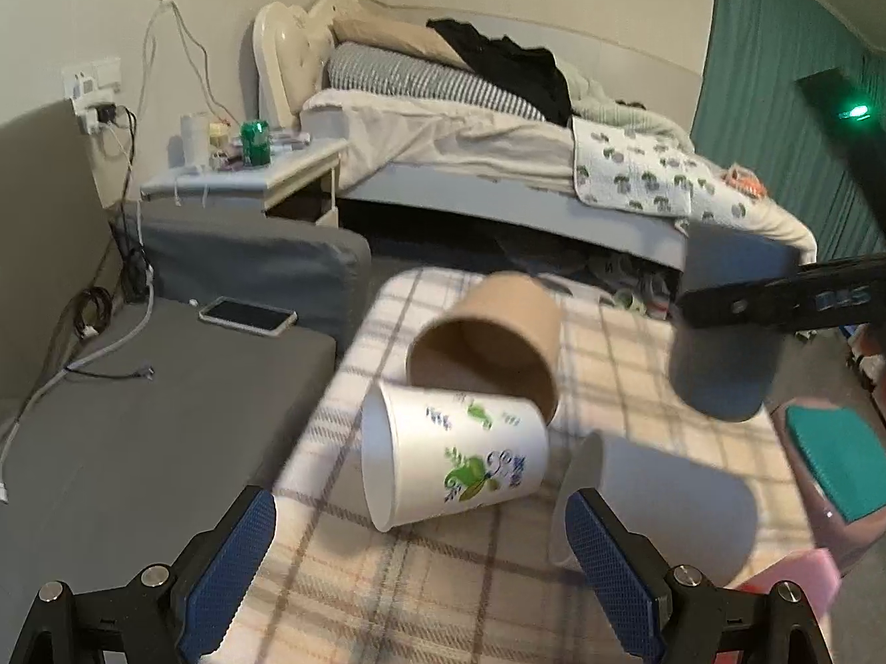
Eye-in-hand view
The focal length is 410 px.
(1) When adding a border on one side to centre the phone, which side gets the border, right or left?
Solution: left
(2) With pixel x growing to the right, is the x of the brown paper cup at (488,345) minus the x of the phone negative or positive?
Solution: positive
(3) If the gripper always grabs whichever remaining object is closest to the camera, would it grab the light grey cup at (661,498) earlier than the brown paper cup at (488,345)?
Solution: yes
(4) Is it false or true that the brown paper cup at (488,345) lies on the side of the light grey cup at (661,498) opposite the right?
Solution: true
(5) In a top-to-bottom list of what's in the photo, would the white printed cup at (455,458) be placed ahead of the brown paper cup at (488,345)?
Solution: no
